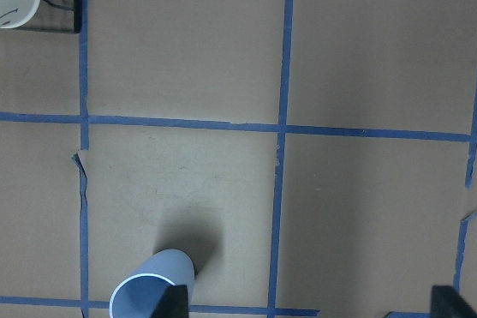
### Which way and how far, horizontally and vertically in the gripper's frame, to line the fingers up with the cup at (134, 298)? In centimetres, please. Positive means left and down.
(17.1, 13.7)

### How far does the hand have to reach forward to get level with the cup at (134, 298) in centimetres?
26.7

